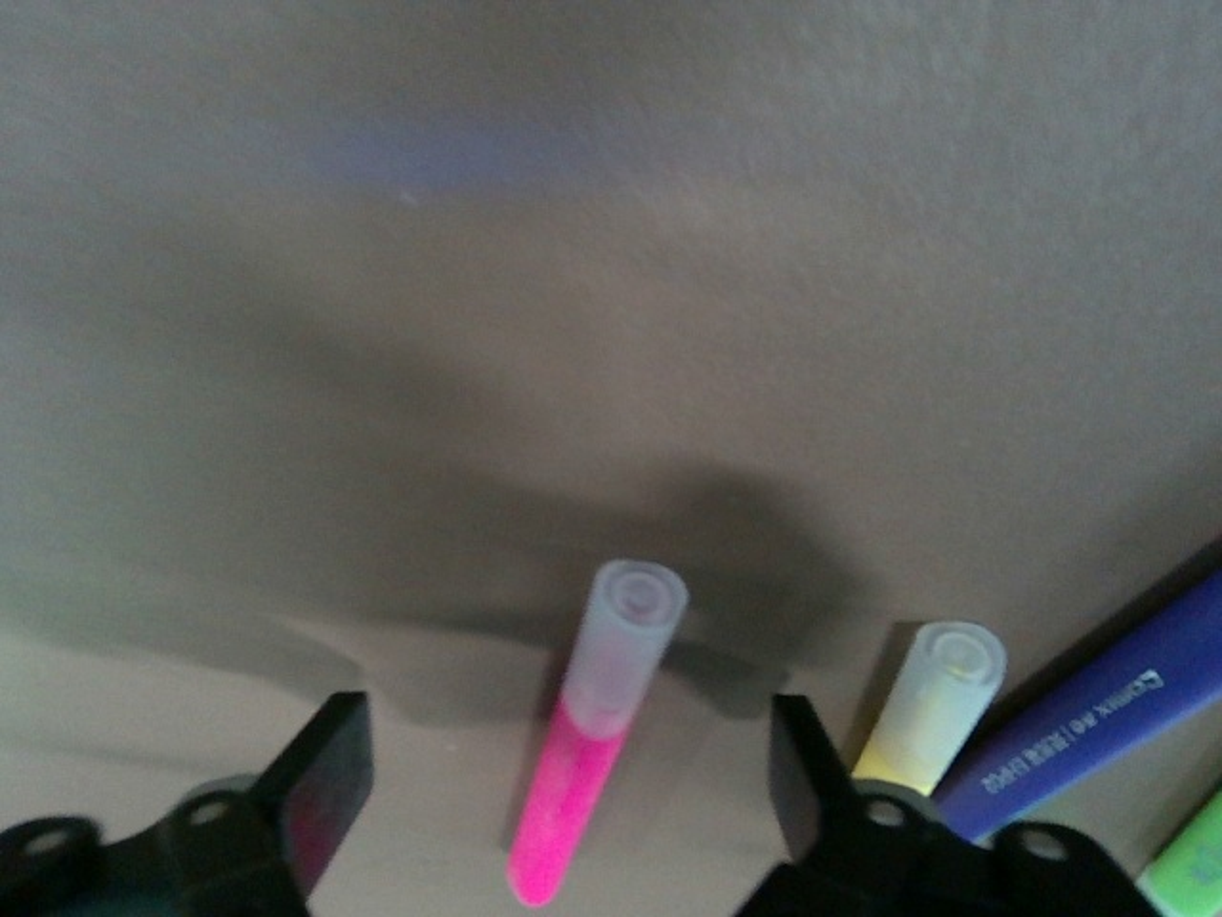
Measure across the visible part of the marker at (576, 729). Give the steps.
Real size ≈ 1.4 cm
Opposite edges: (550, 721), (623, 745)
Size in the image = sqrt((623 - 550)^2 + (745 - 721)^2) = 77 px
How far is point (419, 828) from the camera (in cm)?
18.8
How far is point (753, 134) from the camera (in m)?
0.07
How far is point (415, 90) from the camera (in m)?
0.07
